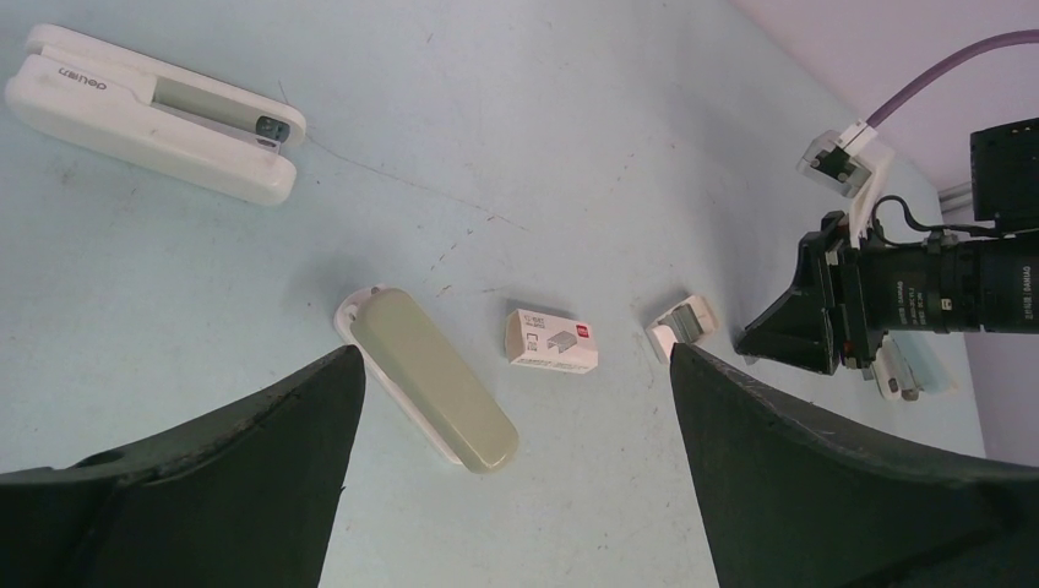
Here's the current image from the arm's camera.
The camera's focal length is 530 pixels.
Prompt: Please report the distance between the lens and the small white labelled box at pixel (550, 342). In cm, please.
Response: Its depth is about 30.9 centimetres.

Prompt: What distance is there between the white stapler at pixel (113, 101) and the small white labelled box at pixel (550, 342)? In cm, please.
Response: Around 23.3 centimetres.

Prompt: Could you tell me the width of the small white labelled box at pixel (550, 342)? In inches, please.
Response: I'd estimate 1.3 inches.

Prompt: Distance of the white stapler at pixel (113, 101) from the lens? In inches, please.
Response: Approximately 8.3 inches.

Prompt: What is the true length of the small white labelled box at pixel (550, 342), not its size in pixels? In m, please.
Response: Around 0.058 metres, longest side.

